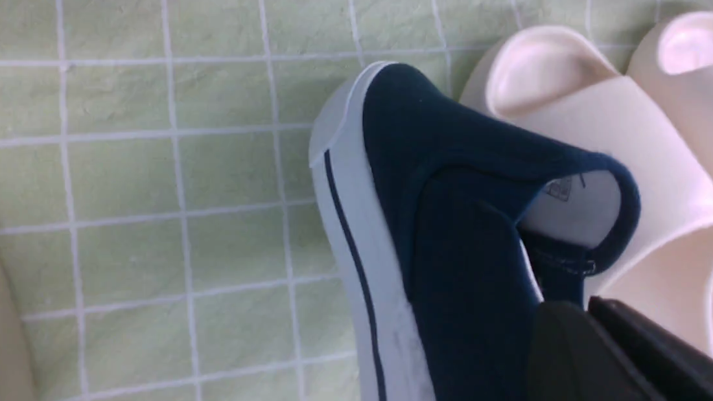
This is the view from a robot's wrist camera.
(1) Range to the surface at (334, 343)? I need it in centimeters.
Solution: 29cm.
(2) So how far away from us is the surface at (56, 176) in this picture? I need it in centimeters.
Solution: 27cm.
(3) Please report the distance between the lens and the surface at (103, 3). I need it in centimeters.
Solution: 28cm.
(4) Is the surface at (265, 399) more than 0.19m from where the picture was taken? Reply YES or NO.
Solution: YES.
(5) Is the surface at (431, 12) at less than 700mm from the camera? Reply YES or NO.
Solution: YES.
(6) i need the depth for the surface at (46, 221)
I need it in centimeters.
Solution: 26cm.
